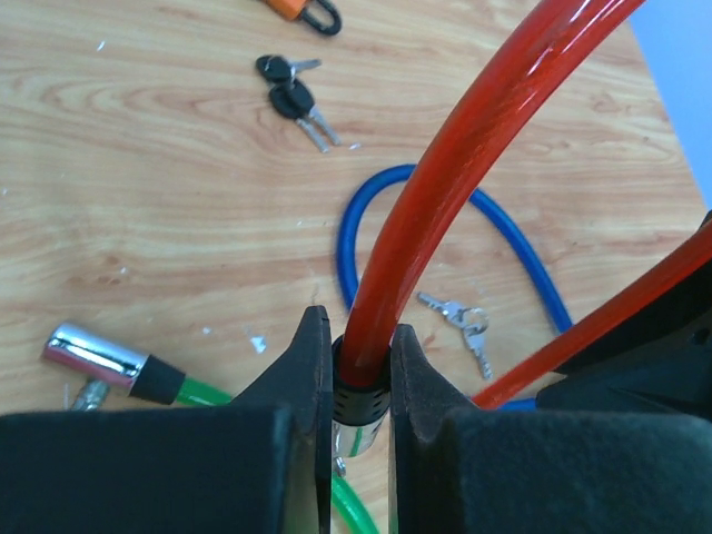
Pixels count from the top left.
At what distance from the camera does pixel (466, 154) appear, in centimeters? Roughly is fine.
8 cm.
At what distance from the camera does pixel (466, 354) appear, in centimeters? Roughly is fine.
34 cm.
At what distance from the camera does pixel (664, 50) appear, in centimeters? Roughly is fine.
70 cm.
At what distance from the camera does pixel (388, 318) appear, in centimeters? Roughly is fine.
11 cm.
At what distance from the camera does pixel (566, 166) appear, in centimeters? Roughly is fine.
47 cm.
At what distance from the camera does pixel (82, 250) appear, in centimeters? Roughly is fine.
24 cm.
